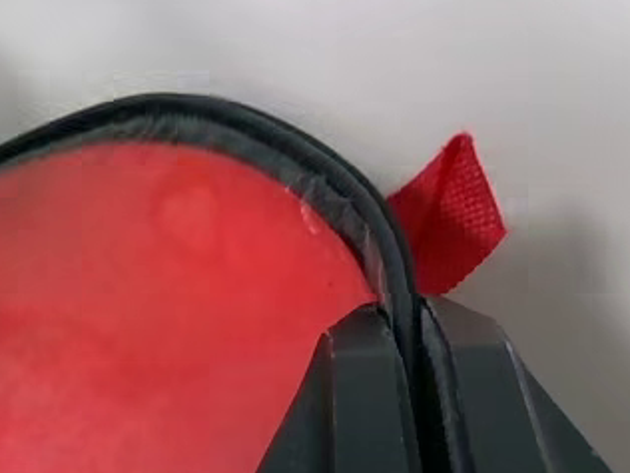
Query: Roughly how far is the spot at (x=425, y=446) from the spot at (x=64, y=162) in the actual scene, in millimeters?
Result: 95 millimeters.
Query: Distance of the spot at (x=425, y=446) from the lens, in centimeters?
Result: 7.4 centimeters.
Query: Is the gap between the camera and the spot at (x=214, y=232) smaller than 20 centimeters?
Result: Yes.
